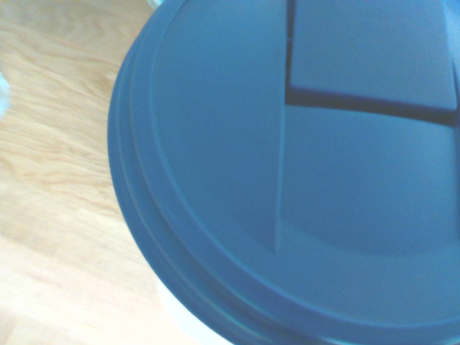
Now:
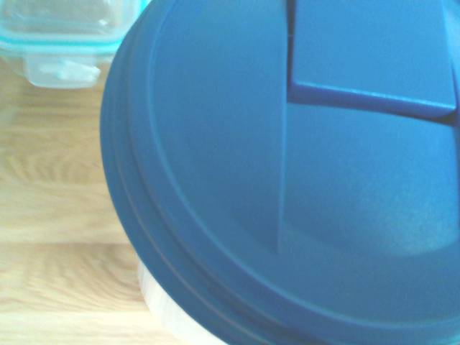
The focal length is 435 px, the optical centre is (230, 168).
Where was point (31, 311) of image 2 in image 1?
[120, 221]
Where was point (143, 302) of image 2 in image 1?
hidden
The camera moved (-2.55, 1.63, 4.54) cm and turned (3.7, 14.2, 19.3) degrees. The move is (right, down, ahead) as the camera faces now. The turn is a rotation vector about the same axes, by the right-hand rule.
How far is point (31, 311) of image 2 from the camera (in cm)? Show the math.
Match in image 1: (120, 221)
Lens distortion: small
With the camera's turn undone = (120, 221) rotated by (-3.7, -14.2, -19.3) degrees = (27, 312)
Disparity in x = 27 - 31 = -4 px, too small to triangulate
Estimated depth ≈ 30.9 cm
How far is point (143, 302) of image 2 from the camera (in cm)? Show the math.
Match in image 1: hidden, so can't triangulate
Estimated depth ≈ 32.4 cm
